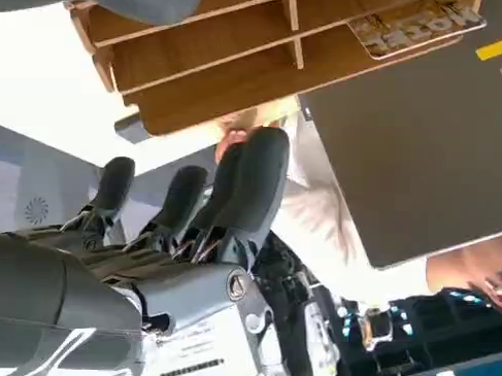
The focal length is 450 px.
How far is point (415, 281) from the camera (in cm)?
81.2
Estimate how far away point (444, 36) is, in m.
0.20
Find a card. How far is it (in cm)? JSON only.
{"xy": [395, 31], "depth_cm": 21.7}
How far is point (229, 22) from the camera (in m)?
0.23
